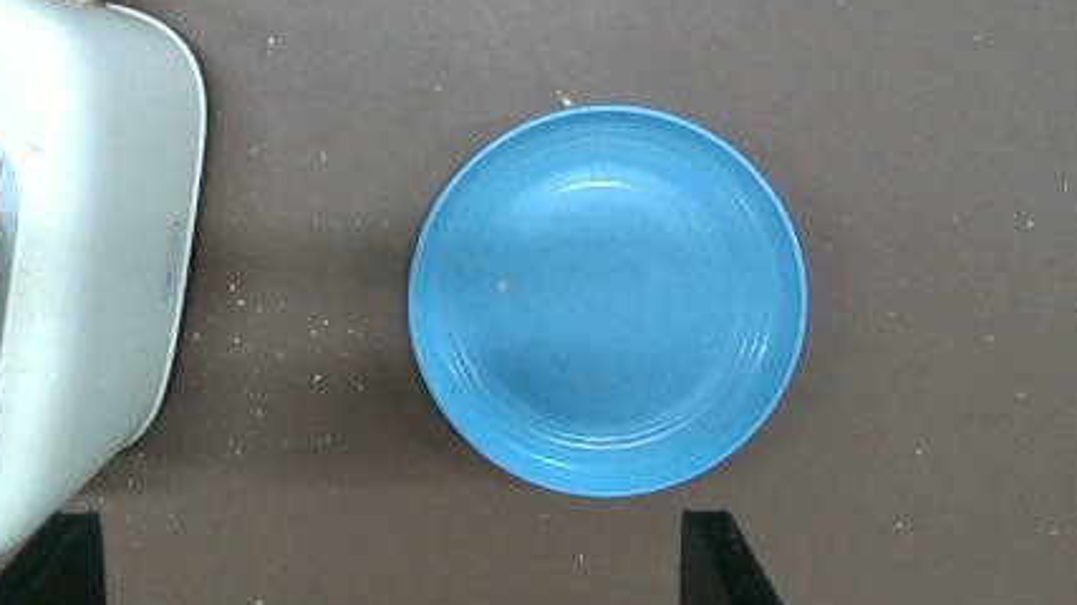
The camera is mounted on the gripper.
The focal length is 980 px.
(1) Which way does the blue plate near [609, 278] have to go in the picture to reach the toaster? Up or down?
A) up
B) down
Solution: A
(2) Toward the toaster: does the blue plate near [609, 278] go closer to the camera or farther from the camera?
A) farther
B) closer
Solution: B
(3) Considering only width, is the blue plate near [609, 278] too wide to pass between fingers opened to 12 inches?
A) Yes
B) No
Solution: B
(4) If the toaster stays put, which way does the blue plate near [609, 278] go to reach it, right or left?
A) left
B) right
Solution: A
